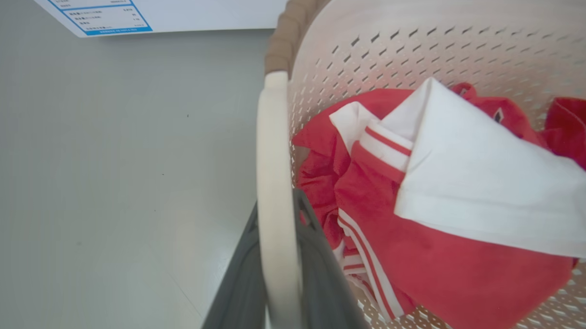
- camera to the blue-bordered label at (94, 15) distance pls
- About 20.6 centimeters
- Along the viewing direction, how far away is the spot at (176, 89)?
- About 22.8 centimeters
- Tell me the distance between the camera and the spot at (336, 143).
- About 17.8 centimeters
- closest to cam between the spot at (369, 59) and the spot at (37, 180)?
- The spot at (369, 59)
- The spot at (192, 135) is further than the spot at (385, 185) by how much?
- About 7.8 centimeters
